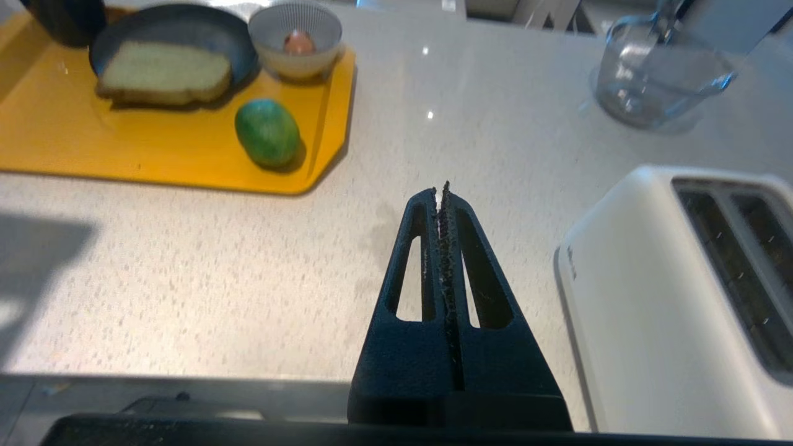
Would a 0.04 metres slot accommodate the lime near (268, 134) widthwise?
No
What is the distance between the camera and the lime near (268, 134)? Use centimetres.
I'd estimate 40.3 centimetres.
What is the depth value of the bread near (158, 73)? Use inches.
It's roughly 18.1 inches from the lens.
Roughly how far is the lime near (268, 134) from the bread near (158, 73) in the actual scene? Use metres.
approx 0.177 metres
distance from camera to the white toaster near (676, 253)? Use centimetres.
Roughly 25.8 centimetres.
